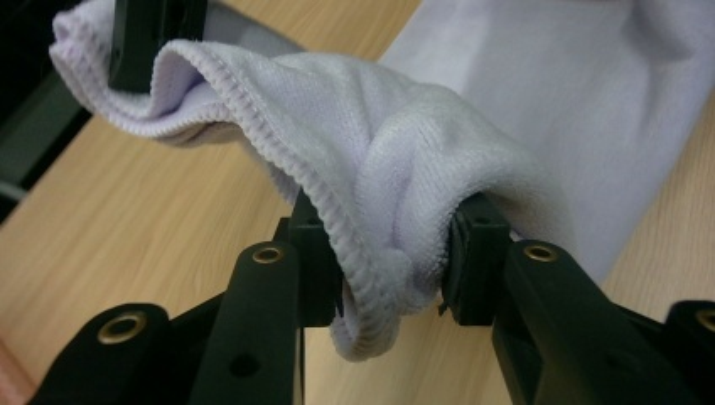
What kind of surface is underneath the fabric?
A light wood-grain tabletop
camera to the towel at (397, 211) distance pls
8.9 cm
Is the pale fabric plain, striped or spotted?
Plain
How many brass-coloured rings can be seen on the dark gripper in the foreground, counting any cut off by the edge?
Four
